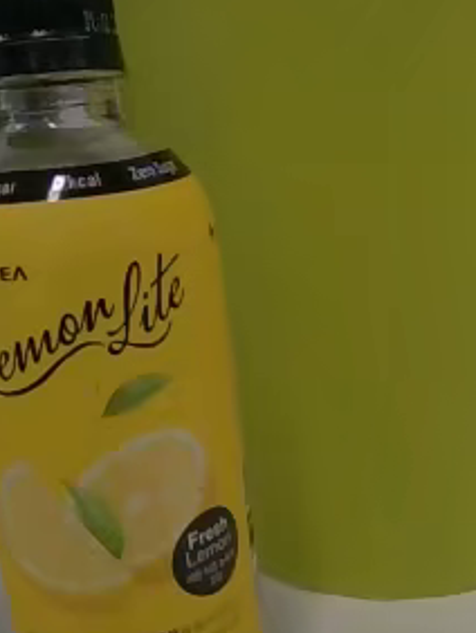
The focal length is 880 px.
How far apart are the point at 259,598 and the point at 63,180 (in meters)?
0.20

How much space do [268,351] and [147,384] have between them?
10.9cm

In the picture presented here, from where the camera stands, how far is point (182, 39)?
0.860 ft

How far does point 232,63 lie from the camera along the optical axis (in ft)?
0.84

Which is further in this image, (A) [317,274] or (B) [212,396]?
(A) [317,274]

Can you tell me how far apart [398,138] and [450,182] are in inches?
0.82

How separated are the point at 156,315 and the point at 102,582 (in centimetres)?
6.2

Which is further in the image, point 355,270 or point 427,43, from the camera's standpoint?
point 355,270

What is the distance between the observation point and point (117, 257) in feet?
0.59

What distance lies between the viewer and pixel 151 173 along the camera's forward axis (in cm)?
18.4

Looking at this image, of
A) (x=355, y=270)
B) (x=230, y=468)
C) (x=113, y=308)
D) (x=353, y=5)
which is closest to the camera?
(x=113, y=308)

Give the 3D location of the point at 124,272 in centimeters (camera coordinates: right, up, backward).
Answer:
(-2.3, 0.9, -18.0)

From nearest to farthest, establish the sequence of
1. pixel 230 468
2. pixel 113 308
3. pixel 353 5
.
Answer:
pixel 113 308 → pixel 230 468 → pixel 353 5

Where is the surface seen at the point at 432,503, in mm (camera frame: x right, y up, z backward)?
(67, -65, -297)

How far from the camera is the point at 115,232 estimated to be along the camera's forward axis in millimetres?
178

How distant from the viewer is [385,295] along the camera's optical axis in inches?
10.70

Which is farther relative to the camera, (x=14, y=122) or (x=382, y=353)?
(x=382, y=353)

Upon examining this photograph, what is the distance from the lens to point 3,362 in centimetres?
18.4

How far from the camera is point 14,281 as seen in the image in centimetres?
17.8

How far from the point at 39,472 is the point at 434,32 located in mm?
155

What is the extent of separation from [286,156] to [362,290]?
0.155 ft

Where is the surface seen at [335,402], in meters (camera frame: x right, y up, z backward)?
(0.032, -0.029, -0.289)

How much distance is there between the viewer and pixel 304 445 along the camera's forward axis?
0.986 feet
